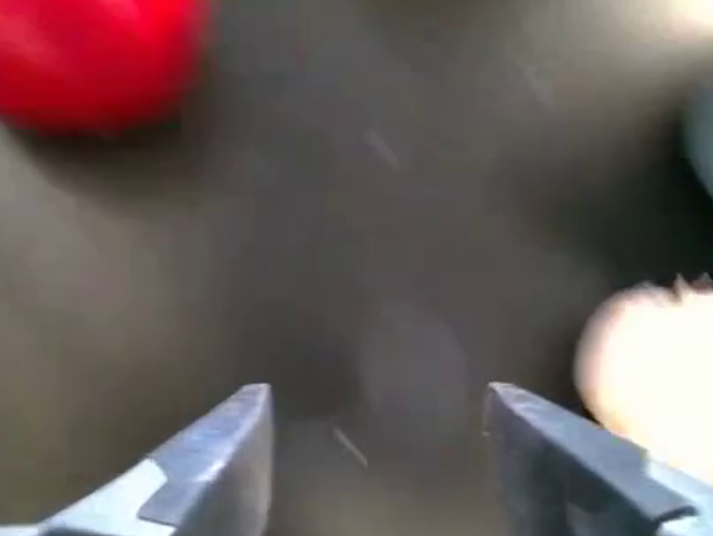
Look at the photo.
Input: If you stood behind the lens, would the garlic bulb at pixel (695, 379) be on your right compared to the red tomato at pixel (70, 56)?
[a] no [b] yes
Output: b
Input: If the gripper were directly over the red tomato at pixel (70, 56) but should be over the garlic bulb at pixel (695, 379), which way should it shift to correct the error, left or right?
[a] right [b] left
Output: a
